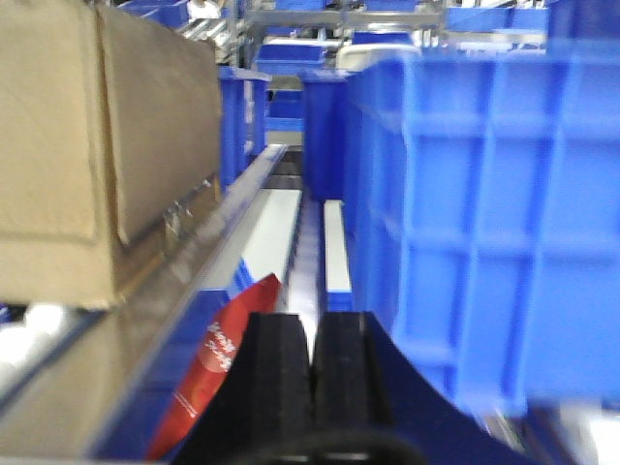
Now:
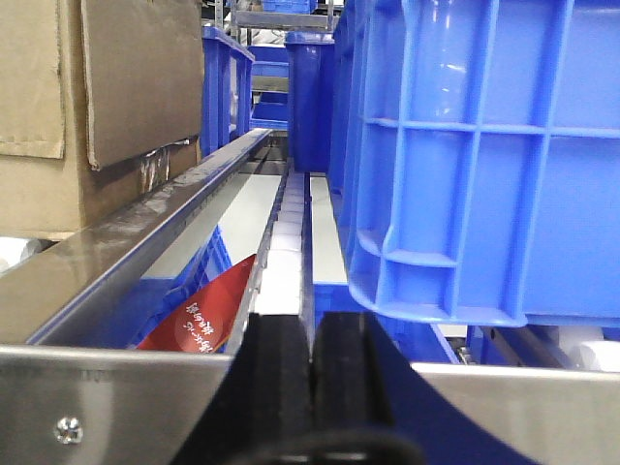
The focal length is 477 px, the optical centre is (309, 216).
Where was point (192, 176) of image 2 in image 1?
[212, 225]
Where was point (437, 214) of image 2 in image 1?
[440, 314]
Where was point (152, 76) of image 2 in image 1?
[173, 135]
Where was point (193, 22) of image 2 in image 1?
[209, 70]
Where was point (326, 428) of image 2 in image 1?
on the gripper
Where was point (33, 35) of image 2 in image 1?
[66, 129]
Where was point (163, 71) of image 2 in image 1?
[183, 126]
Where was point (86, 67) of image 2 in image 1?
[115, 152]
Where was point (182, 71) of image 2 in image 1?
[201, 118]
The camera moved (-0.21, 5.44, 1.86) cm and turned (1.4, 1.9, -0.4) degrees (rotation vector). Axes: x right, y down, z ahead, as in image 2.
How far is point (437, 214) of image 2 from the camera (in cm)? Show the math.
Same point in image 1: (440, 314)
Lens distortion: small
Without the rotation = (440, 314) rotated by (-1.4, -1.9, 0.4) degrees = (423, 326)
Parallax in y = 326 - 214 = 112 px
Pixels from centre = 326 - 216 = 110 px
Depth = (focal length * move down - pixels from centre * move ahead) / parallax = (477 * 5.44 - 110 * 1.86) / 112 = (2594.88 - 204.6) / 112 = 2390.28 / 112 = 21.3 cm
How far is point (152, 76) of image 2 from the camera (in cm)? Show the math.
Same point in image 1: (173, 135)
Lens distortion: small
Without the rotation = (173, 135) rotated by (-1.4, -1.9, 0.4) degrees = (157, 145)
Parallax in y = 145 - 76 = 69 px
Pixels from centre = 145 - 216 = -71 px
Depth = (focal length * move down - pixels from centre * move ahead) / parallax = (477 * 5.44 - (-71) * 1.86) / 69 = (2594.88 - (-132.06)) / 69 = 2726.94 / 69 = 39.5 cm
